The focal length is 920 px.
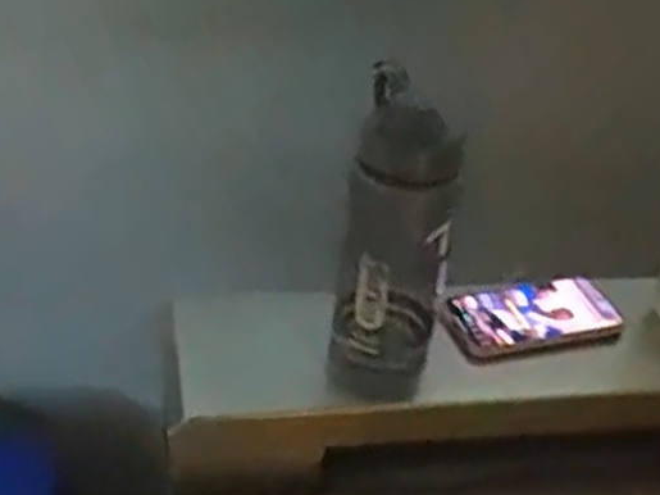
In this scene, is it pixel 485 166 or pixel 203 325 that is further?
pixel 485 166

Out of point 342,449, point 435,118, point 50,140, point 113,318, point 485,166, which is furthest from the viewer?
point 113,318

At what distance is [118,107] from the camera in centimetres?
115.6

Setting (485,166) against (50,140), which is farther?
(50,140)

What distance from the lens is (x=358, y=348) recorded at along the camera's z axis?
82.1 cm

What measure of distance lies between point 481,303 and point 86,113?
55.4 cm

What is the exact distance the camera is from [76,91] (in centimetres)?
108.6

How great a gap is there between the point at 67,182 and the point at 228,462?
59.7cm

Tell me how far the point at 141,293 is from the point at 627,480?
83.9 centimetres

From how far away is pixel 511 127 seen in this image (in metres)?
1.019

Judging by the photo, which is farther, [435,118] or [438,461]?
[438,461]

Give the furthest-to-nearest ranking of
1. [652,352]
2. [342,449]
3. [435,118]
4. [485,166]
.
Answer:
[485,166] > [652,352] > [342,449] > [435,118]

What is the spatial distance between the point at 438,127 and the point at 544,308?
11.42 inches

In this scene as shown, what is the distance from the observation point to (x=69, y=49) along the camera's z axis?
38.29 inches

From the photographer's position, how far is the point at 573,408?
0.863 metres

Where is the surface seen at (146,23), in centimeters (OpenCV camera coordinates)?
(-19.7, -24.0, 99.0)

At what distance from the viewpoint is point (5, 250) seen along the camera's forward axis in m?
1.367

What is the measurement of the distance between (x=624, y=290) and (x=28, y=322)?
949mm

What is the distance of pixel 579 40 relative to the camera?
97.0 centimetres

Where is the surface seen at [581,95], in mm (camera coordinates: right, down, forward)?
(258, -157, 994)

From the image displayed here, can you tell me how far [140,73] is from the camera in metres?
1.105

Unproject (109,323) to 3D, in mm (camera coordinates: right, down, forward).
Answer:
(-365, 126, 1504)

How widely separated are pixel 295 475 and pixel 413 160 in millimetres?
299
